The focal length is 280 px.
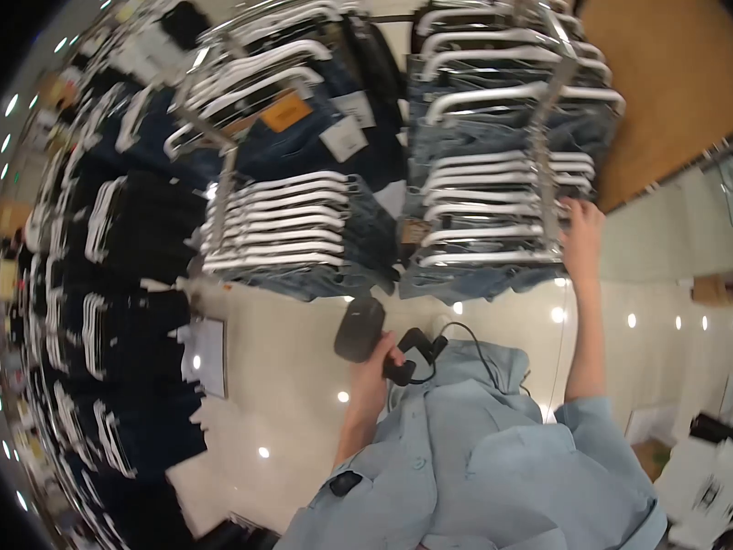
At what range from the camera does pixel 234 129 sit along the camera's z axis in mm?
472

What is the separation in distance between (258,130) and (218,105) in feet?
0.355

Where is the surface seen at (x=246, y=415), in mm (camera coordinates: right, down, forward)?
(-922, 1025, 1790)

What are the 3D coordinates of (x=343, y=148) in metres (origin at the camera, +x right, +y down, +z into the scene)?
(-0.059, -0.293, 0.607)

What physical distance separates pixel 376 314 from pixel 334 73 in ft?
1.515

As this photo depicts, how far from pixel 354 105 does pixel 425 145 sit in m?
0.242

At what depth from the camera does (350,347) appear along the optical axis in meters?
0.402

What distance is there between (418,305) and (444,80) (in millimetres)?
1340

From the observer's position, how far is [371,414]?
38.8cm

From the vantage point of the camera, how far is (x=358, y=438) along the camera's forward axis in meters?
0.386

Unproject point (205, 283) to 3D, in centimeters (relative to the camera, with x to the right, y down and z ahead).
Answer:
(-130.0, 5.7, 200.6)

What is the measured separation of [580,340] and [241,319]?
1918mm

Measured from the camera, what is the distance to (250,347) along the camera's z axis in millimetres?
1832

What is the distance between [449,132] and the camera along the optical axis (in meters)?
0.404

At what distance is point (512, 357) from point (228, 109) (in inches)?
30.34

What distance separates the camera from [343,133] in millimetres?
567

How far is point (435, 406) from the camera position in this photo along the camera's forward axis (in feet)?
1.119

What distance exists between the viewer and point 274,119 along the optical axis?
0.483 m
